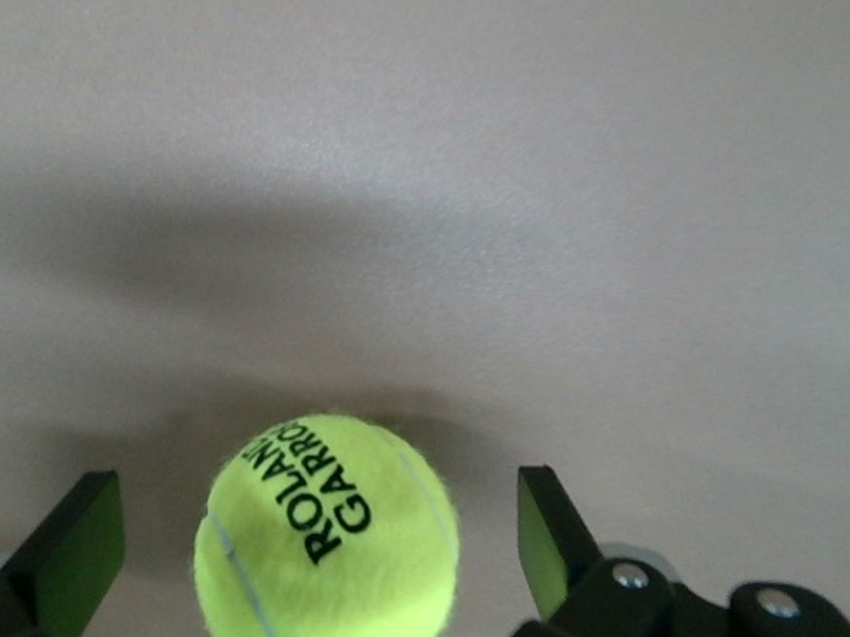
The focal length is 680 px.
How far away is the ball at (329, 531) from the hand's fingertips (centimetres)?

Approximately 1.6 centimetres

